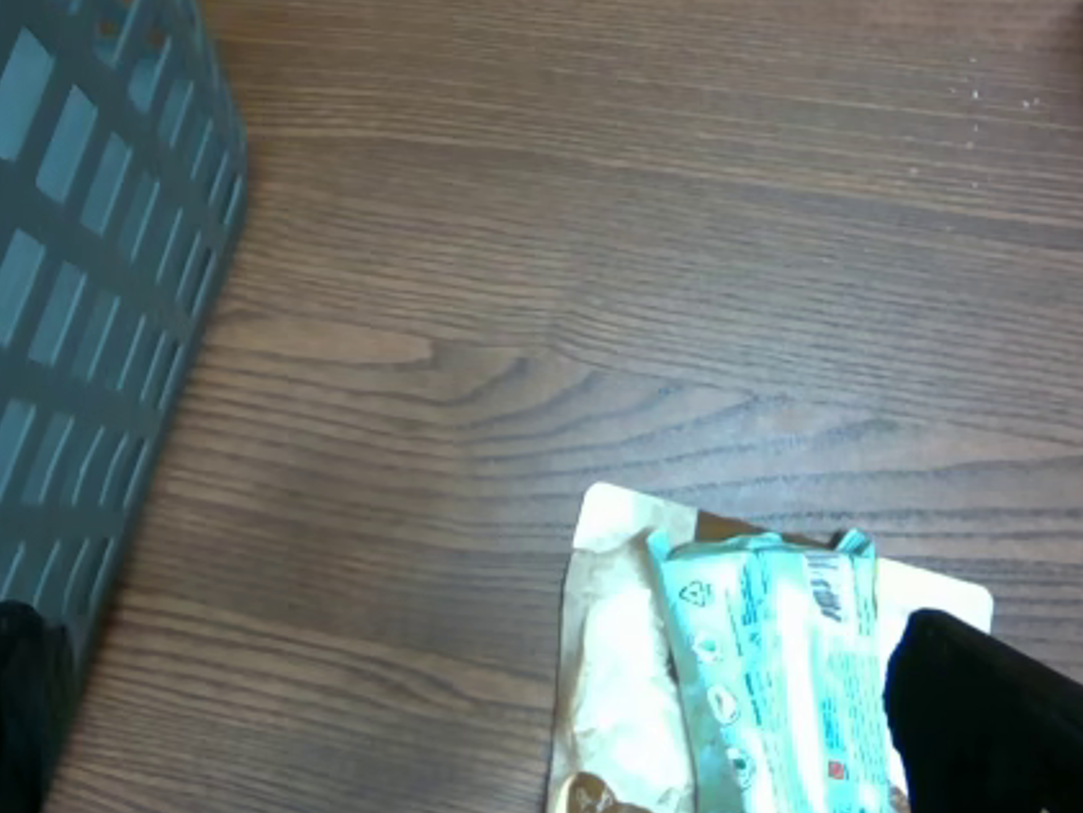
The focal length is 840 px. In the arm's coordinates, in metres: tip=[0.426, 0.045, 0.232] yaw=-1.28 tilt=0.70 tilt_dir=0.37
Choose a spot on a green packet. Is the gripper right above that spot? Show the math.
Green packet: at (770, 600)
Going straight down, the gripper lands at: (489, 593)
Error right in the image ≈ 0.097 m
Error up in the image ≈ 0.000 m
Image right, in the arm's axes = (cos(yaw), sin(yaw)) = (cos(-1.28), sin(-1.28)) = (0.287, -0.958)
Image up, in the arm's axes = (-sin(yaw), cos(yaw)) = (0.958, 0.287)
Move = error right × image right + error up × image up = 0.097 × (0.287, -0.958) + 0.000 × (0.958, 0.287) = (0.028, -0.093) m
Goal = tip + move = (0.426, 0.045) + (0.028, -0.093) = (0.454, -0.048) m
Length of the move = √(0.028² + (-0.093)²) = 0.097 m
Lined up (within 0.02 m)? 0.097 ≥ 0.02, so no
